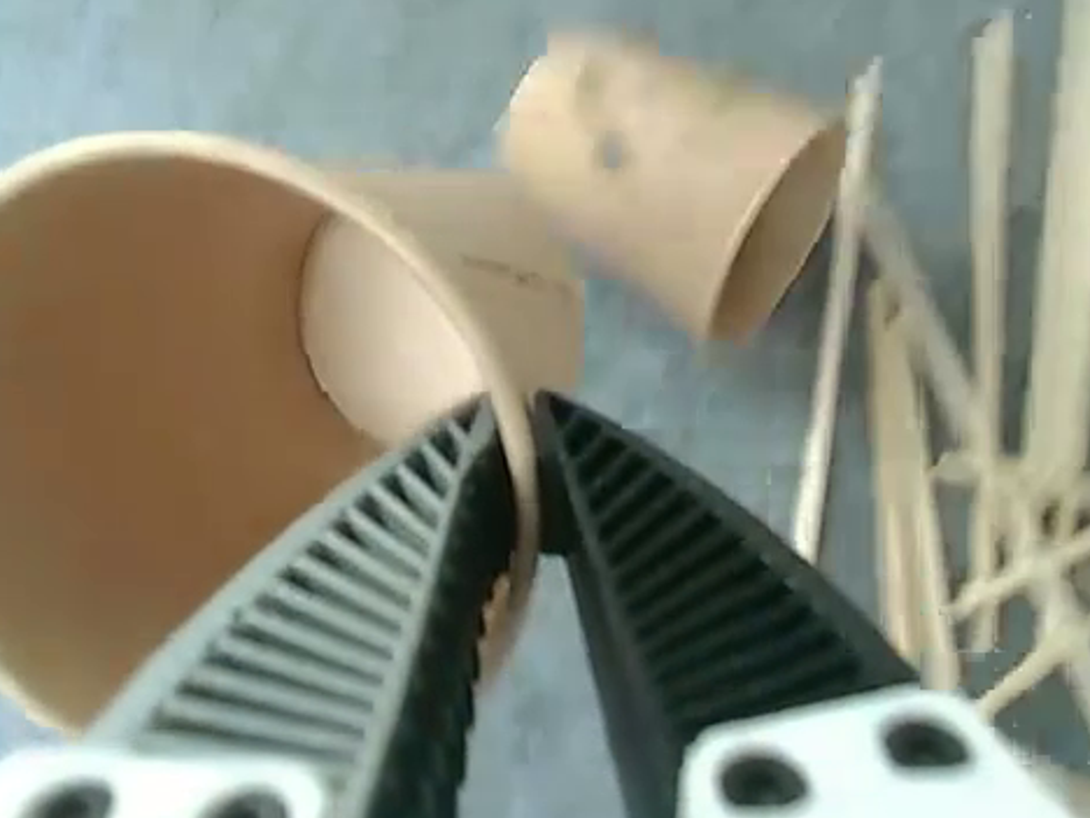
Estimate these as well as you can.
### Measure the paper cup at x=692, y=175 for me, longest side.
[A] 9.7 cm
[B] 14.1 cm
[A] 9.7 cm

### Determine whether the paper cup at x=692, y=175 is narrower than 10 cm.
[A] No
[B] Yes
[B] Yes

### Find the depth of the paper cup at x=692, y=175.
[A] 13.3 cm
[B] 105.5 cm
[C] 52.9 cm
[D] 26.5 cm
[D] 26.5 cm

